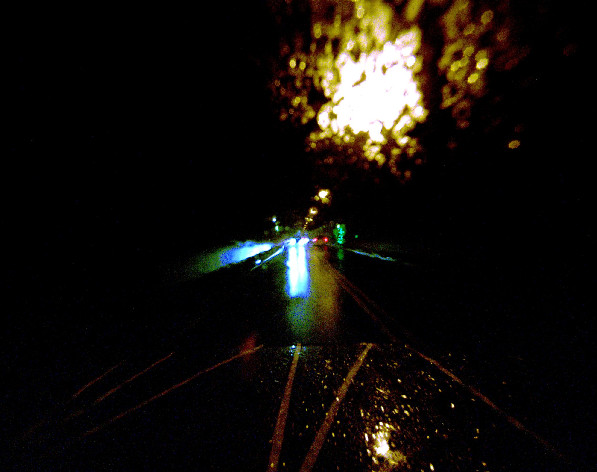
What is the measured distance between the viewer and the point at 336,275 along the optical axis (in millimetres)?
9067

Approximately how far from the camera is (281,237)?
42638 millimetres

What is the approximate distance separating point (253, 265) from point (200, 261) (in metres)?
4.16

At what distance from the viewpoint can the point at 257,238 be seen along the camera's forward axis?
59.7 feet

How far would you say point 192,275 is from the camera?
6.99 m

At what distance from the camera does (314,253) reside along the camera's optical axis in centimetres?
2069

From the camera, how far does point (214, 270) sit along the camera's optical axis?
8.70m

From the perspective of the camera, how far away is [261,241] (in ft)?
67.5

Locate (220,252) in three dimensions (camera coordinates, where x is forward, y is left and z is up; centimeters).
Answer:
(970, 369, -65)

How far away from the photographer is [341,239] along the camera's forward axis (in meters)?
34.3

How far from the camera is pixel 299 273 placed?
9623 millimetres

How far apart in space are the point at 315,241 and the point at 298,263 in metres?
19.6

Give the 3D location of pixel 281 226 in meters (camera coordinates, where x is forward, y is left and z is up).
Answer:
(39.67, 3.51, 2.30)

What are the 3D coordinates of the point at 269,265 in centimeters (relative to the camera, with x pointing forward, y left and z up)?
(1257, 182, -165)
